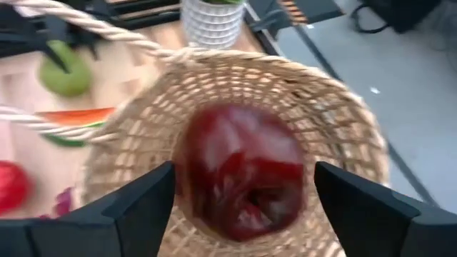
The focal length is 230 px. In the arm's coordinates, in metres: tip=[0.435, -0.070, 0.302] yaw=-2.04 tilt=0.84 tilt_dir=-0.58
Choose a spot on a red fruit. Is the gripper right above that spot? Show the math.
Red fruit: pixel (15, 184)
Where the gripper would land: (210, 226)
Gap right in the image ≈ -0.273 m
Gap up in the image ≈ 0.043 m
Image right, in the arm's axes = (cos(yaw), sin(yaw)) = (cos(-2.04), sin(-2.04)) = (-0.452, -0.892)
Image up, in the arm's axes = (-sin(yaw), cos(yaw)) = (0.892, -0.452)
Move = gap right · image right + gap up · image up = -0.273 · (-0.452, -0.892) + 0.043 · (0.892, -0.452) = (0.162, 0.224) m
Goal = tip + move = (0.435, -0.070) + (0.162, 0.224) = (0.597, 0.154) m
Distance to move = √(0.162² + 0.224²) = 0.276 m
Lined up (within 0.02 m)? 0.276 ≥ 0.02, so no
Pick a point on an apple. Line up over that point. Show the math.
Apple: pixel (68, 85)
Where the gripper would land: (210, 226)
Gap right in the image ≈ -0.264 m
Gap up in the image ≈ 0.224 m
Image right, in the arm's axes = (cos(yaw), sin(yaw)) = (cos(-2.04), sin(-2.04)) = (-0.452, -0.892)
Image up, in the arm's axes = (-sin(yaw), cos(yaw)) = (0.892, -0.452)
Move = gap right · image right + gap up · image up = -0.264 · (-0.452, -0.892) + 0.224 · (0.892, -0.452) = (0.319, 0.134) m
Goal = tip + move = (0.435, -0.070) + (0.319, 0.134) = (0.754, 0.064) m
Distance to move = √(0.319² + 0.134²) = 0.346 m
Lined up to begin with (within 0.02 m)? 0.346 ≥ 0.02, so no
